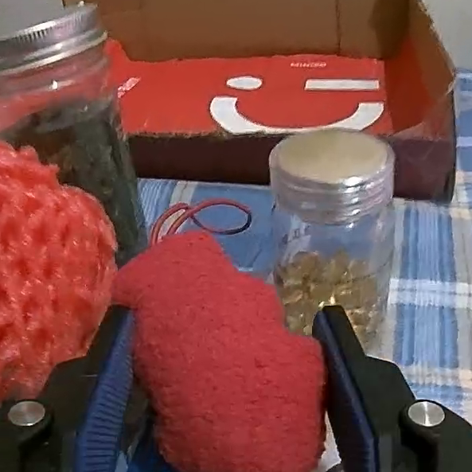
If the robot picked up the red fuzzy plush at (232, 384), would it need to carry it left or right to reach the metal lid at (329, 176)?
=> Right.
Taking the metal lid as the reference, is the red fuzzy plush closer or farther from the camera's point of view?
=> Closer.
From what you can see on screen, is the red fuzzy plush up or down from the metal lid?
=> Down.
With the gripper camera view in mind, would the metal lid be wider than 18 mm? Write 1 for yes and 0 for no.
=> 1
